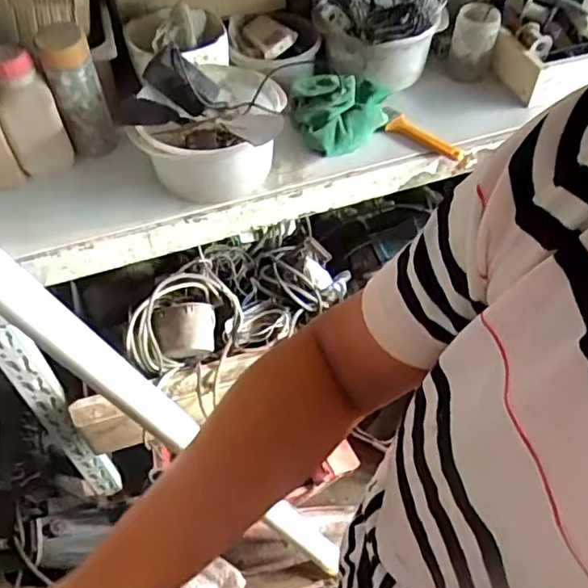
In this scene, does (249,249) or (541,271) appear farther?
(249,249)

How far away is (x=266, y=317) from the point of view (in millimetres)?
1006

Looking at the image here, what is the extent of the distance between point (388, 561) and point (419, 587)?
0.030 meters

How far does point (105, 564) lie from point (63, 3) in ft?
2.358

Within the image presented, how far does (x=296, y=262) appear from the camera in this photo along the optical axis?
1029mm

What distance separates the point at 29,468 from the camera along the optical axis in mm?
1088

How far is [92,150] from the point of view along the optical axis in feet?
2.623

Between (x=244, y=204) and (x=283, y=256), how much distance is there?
264mm

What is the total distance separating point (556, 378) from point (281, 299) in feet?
2.685

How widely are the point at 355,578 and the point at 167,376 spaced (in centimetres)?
51.0

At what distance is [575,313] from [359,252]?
0.819 metres

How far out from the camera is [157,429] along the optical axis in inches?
32.38

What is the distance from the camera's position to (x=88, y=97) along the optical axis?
751mm

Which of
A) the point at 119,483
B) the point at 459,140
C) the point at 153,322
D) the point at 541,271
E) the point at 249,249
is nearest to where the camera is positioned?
the point at 541,271

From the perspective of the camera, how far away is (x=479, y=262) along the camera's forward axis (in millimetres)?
286

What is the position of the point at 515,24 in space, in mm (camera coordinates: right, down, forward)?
(334, -406, 880)

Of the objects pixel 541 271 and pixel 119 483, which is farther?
pixel 119 483

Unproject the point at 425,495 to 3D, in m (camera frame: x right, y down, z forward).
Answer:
(0.068, 0.104, 0.307)

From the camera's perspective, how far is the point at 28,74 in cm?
69.2

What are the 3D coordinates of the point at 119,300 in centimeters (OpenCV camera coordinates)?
(-31.2, 1.2, 106.9)

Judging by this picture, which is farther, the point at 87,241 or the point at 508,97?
the point at 508,97

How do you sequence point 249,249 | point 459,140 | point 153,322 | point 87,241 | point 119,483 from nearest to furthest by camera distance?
point 87,241, point 459,140, point 153,322, point 249,249, point 119,483

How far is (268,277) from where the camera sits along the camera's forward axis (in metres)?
1.037
